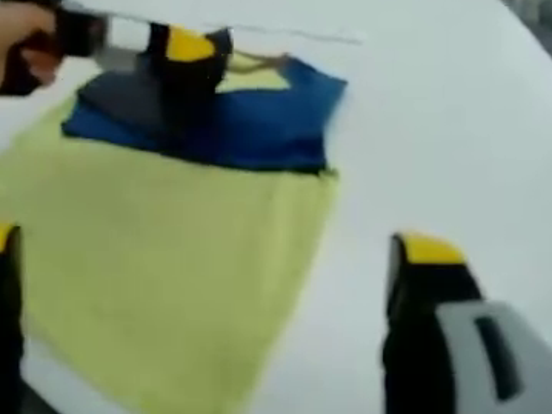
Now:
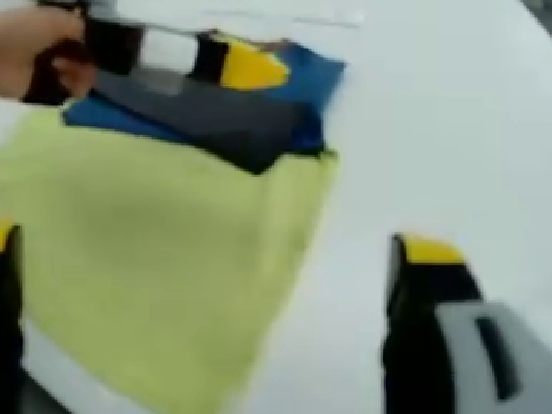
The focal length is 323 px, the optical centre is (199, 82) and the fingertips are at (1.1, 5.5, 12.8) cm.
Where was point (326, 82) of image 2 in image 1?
[327, 99]
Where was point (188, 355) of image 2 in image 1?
[191, 364]
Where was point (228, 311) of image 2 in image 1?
[231, 323]
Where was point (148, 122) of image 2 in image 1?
[148, 136]
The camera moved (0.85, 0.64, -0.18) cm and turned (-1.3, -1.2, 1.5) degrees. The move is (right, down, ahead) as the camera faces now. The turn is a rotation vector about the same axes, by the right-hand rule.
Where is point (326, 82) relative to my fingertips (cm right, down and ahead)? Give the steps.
Match in image 1: (327, 99)
Lens distortion: small
Without the rotation = (327, 99) rotated by (1.3, 1.2, -1.5) degrees = (335, 88)
Disparity in x = 335 − 326 = 9 px, too small to triangulate
Depth ≈ 33.9 cm
Right of the camera ≈ 14.2 cm
Down from the camera ≈ 0.0 cm
Offset = (right, down, depth) − fingertips = (14.2, 0.0, 33.9) − (1.1, 5.5, 12.8) = (13.1, -5.5, 21.1) cm
Between the fingers? no
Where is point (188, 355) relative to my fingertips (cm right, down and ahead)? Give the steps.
Match in image 1: (191, 364)
Lens distortion: too large to triangulate
Depth ≈ 14.2 cm
Right of the camera ≈ -0.6 cm
Down from the camera ≈ 16.4 cm
Offset = (right, down, depth) − fingertips = (-0.6, 16.4, 14.2) − (1.1, 5.5, 12.8) = (-1.7, 10.9, 1.4) cm
Between the fingers? no
